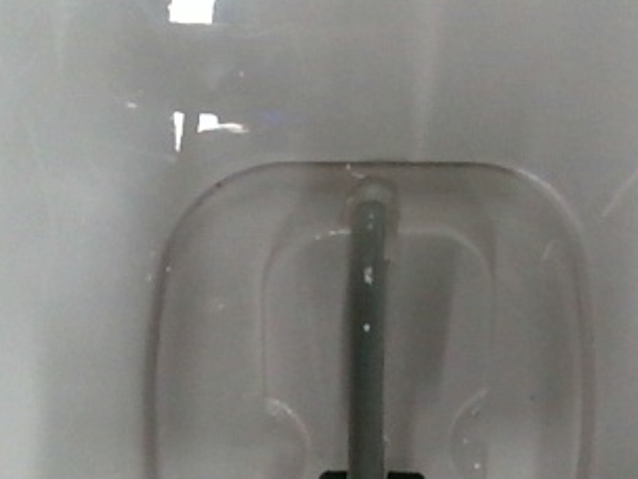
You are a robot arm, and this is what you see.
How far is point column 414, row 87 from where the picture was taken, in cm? 19.3 centimetres
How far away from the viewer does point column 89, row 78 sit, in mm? 191 millimetres
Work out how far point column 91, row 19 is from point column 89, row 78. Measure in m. 0.013 metres
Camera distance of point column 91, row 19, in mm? 188 millimetres
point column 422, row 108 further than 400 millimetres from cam No
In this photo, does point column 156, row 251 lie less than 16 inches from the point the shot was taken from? Yes
